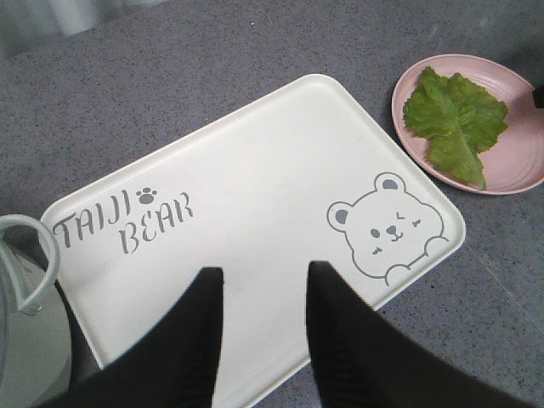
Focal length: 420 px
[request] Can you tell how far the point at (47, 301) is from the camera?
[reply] Somewhere near 32.6 centimeters.
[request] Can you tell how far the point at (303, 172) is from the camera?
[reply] Somewhere near 46.1 centimeters.
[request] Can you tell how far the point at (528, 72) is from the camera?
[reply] Somewhere near 55.8 centimeters.
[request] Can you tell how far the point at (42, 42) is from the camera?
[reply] Somewhere near 53.8 centimeters.
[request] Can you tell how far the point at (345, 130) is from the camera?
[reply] Somewhere near 49.0 centimeters.
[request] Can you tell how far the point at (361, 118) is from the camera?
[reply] Somewhere near 49.7 centimeters.
